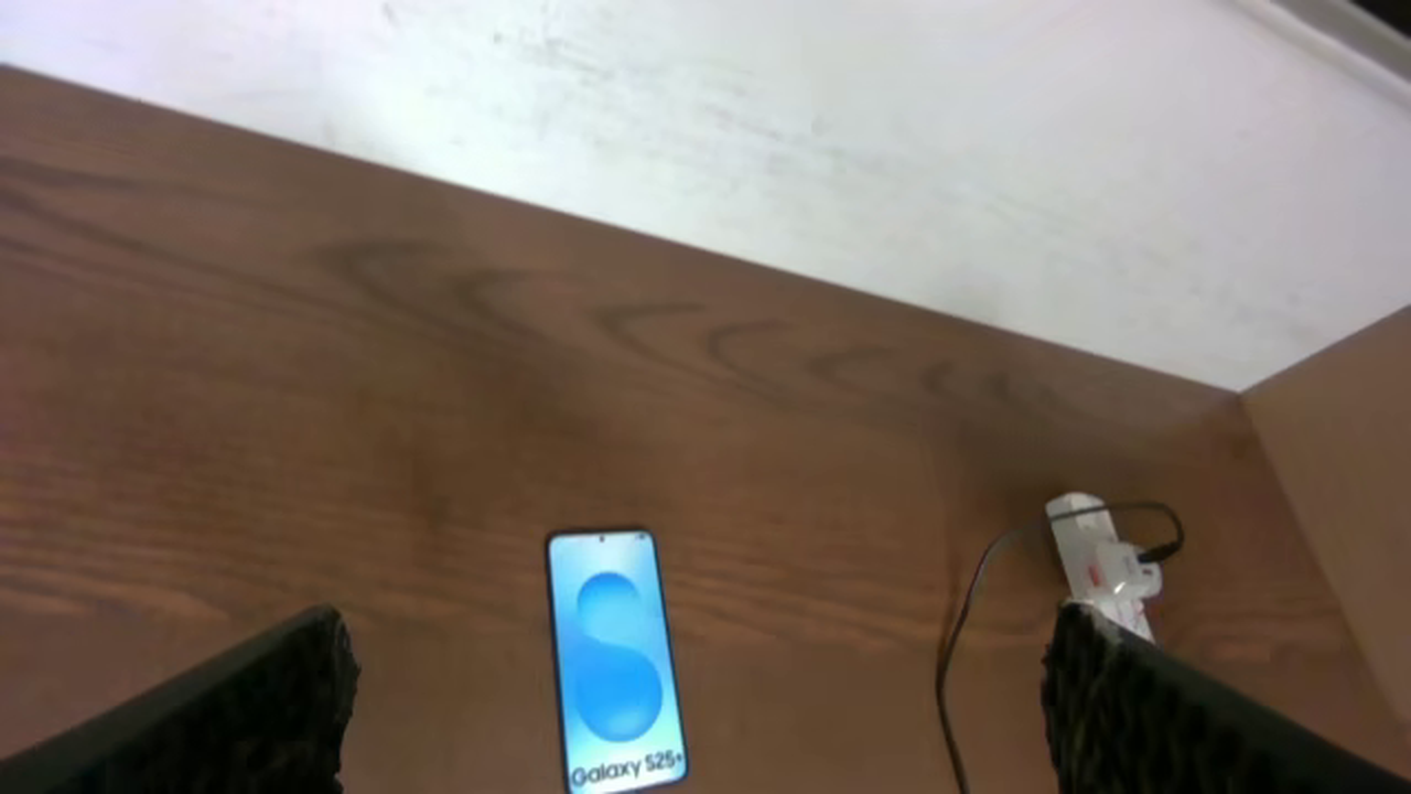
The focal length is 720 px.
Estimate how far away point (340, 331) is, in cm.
48.1
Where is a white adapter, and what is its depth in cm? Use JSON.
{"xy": [1114, 581], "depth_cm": 60.1}
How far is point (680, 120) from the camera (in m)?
0.539
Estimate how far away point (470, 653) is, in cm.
42.1
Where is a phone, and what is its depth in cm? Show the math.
Pixel: (620, 706)
Endpoints: (556, 665), (670, 653)
Size in pixels = sqrt((670 - 556)**2 + (665 - 653)**2) = 115 px
Real size ~ 7.2 cm
Depth = focal length * real size / size in pixels = 720 * 7.2 / 115 = 45.1 cm
